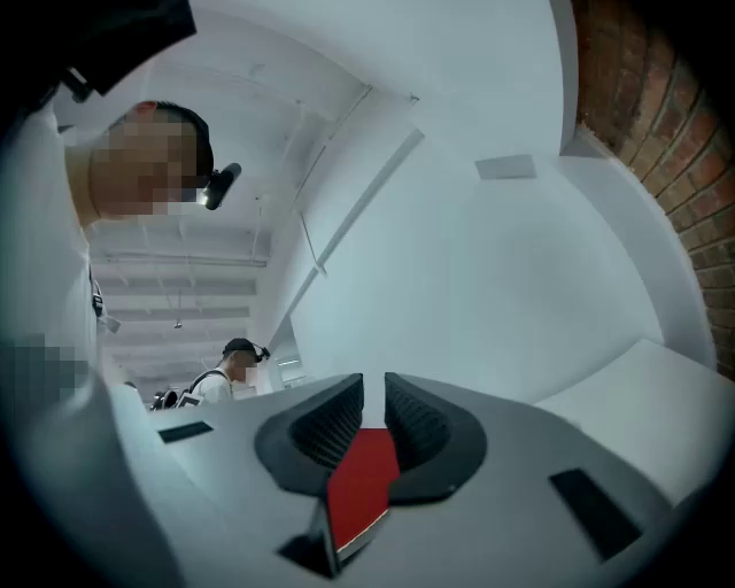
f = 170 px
Give the depth of the spot at (439, 325) relative to the camera. (in m) Format: JSON
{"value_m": 0.82}
how far away is the spot at (356, 218) from the camera in this shot
(in m) Format: JSON
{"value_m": 1.27}
Find the depth of the spot at (241, 303). (in m) Format: JSON
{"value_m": 3.91}
Give the depth of the spot at (203, 280) relative to the camera. (in m) Format: JSON
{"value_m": 2.83}
